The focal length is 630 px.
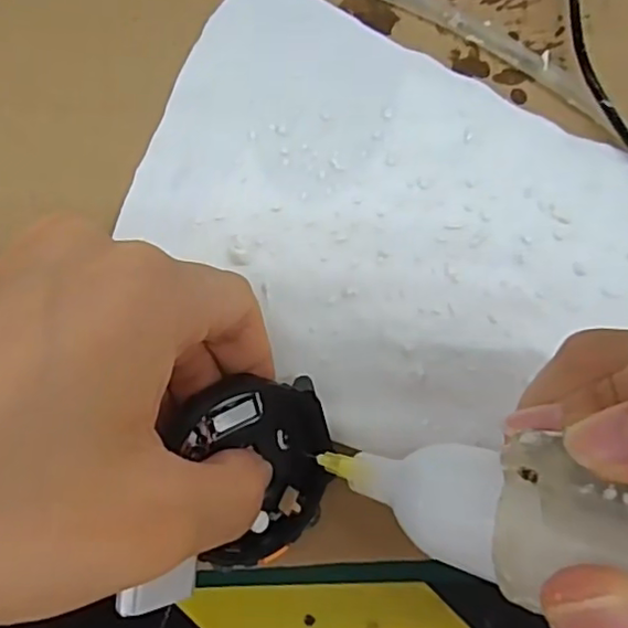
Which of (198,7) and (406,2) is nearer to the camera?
(198,7)

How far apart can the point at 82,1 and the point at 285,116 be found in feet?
0.237

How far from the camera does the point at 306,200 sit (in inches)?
7.69

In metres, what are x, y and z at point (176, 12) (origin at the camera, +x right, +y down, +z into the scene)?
(-0.043, -0.094, 0.187)

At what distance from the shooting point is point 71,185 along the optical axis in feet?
0.571

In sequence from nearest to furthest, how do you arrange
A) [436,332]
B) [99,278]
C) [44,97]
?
[99,278] < [44,97] < [436,332]

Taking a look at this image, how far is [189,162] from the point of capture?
0.607ft

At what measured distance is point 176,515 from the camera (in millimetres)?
121

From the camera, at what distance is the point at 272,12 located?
0.195m

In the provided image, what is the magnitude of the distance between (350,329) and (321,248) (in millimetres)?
26

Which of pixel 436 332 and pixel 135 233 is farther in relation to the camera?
pixel 436 332

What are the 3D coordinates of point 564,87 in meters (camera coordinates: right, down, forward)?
(0.081, -0.077, 0.227)

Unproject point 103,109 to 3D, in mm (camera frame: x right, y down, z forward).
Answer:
(-64, -62, 179)

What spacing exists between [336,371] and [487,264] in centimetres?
6.0

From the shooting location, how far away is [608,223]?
225 millimetres

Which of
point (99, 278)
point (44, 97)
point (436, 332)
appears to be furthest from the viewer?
point (436, 332)

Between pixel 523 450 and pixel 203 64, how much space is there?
138 millimetres

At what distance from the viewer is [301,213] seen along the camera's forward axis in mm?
194

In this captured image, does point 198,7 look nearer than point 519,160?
Yes

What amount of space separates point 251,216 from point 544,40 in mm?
123

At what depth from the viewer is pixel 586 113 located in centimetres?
22.7

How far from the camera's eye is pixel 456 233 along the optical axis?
209 millimetres
